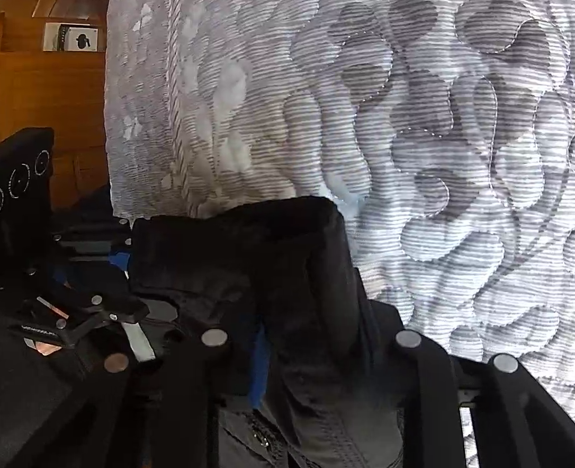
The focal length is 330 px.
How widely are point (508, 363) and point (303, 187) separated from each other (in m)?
0.117

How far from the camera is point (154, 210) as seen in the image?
0.245 m

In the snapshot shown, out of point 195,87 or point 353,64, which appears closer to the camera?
point 353,64

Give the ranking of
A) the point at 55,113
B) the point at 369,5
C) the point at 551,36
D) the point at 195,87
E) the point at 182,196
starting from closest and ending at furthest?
the point at 551,36 < the point at 369,5 < the point at 195,87 < the point at 182,196 < the point at 55,113

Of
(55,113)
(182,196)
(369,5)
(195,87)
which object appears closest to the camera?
(369,5)

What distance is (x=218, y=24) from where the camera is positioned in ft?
0.470

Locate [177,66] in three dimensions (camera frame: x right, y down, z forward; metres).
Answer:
(-0.070, -0.101, 0.175)

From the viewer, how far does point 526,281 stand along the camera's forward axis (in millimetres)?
99

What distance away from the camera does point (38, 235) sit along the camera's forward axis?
0.626 feet

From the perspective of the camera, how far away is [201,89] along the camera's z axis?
173 mm

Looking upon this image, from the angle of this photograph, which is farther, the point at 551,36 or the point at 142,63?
the point at 142,63

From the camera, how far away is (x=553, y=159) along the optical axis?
8.2 centimetres

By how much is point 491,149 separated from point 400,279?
0.065 metres

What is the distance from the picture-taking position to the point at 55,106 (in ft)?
3.010

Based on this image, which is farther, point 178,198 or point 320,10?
point 178,198

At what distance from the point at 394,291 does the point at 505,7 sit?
0.123m

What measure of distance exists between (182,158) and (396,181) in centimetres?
14.3

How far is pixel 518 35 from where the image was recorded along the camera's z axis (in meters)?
0.074

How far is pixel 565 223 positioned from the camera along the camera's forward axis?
3.35 inches

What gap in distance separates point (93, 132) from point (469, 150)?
4.204ft

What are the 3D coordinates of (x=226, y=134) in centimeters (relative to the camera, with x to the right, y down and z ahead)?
(-3.5, -5.5, 17.6)

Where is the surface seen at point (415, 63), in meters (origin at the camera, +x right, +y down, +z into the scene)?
(0.048, -0.063, 0.103)
